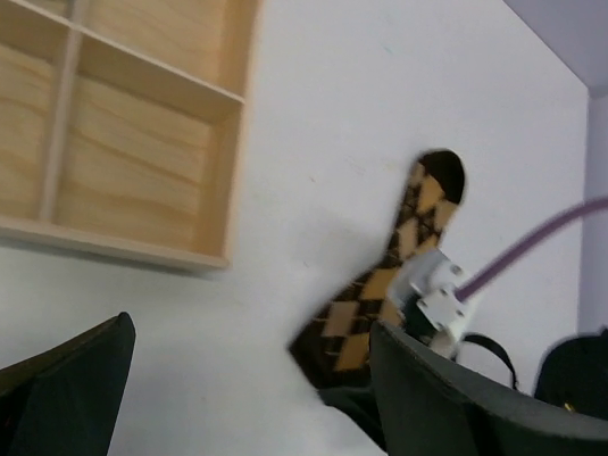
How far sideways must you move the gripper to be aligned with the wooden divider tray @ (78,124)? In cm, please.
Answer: Around 11.5 centimetres to the left.
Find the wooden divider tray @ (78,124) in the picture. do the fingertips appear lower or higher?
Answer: The fingertips are lower in the picture.
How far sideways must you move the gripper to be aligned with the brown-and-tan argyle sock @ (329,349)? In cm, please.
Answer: Around 5.8 centimetres to the right.
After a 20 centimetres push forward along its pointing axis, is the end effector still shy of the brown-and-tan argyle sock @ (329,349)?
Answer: No
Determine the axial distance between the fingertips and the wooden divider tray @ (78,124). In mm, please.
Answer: That'd be 166 millimetres.
